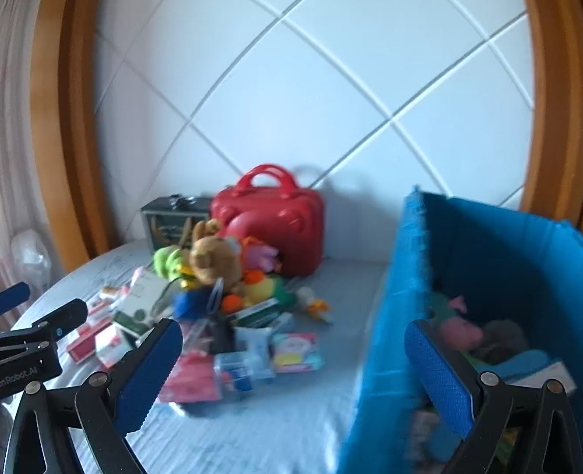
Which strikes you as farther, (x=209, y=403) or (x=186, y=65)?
(x=186, y=65)

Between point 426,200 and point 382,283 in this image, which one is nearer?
point 426,200

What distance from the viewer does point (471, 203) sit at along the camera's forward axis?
0.468 metres

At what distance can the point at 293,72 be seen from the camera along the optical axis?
2.076 feet

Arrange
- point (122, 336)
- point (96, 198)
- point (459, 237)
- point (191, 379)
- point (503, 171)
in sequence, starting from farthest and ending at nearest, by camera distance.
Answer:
point (96, 198) → point (503, 171) → point (459, 237) → point (122, 336) → point (191, 379)

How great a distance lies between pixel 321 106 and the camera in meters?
0.660

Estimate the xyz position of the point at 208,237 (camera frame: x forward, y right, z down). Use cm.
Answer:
(58.6, -18.6, 0.0)

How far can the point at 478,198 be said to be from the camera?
65.7 cm

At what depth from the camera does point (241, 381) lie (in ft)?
1.328

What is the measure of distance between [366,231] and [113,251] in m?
0.929

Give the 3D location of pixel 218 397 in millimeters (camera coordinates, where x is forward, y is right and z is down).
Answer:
(387, -123, 269)

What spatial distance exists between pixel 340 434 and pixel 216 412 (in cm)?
21.1

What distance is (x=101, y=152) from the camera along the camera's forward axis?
86.1cm

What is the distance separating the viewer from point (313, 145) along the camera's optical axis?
0.712m

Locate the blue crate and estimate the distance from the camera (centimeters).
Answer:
(518, 315), 47.0 centimeters

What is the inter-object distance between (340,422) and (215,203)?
1.920ft

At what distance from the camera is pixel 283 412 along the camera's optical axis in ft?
1.266

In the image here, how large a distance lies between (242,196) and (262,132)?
203 mm
